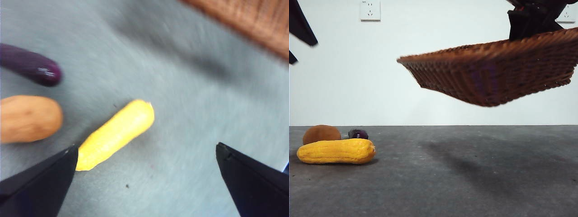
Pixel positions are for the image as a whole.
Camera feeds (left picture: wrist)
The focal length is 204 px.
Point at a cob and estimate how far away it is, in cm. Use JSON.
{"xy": [115, 134], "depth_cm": 27.3}
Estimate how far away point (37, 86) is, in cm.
32.9
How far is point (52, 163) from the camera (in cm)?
10.2
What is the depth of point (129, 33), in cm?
39.2
